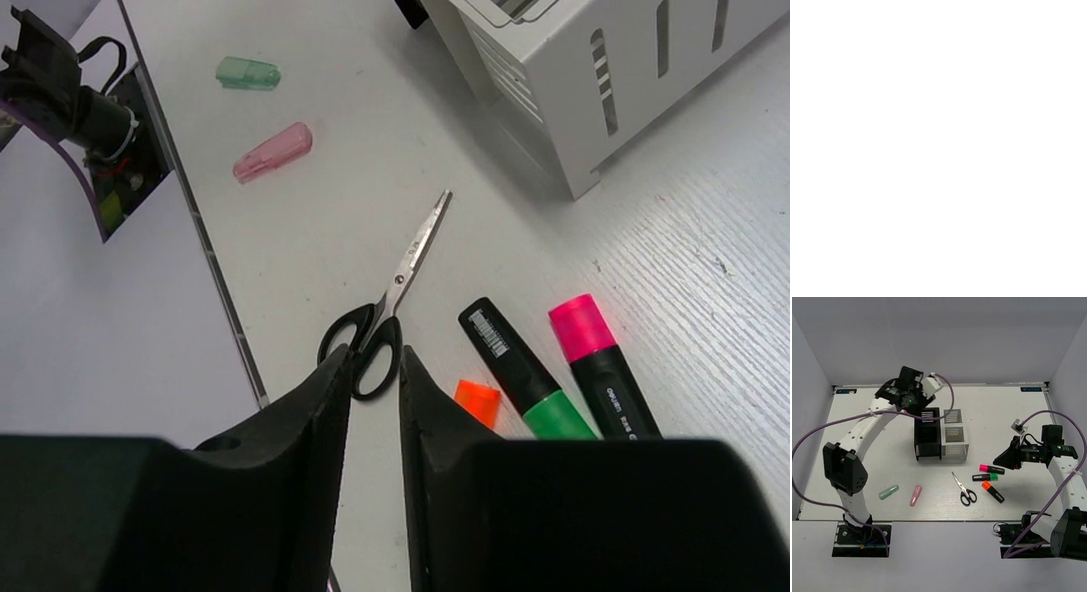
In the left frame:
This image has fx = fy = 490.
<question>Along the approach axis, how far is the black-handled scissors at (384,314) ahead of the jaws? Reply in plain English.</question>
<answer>I'd say 128 millimeters.</answer>
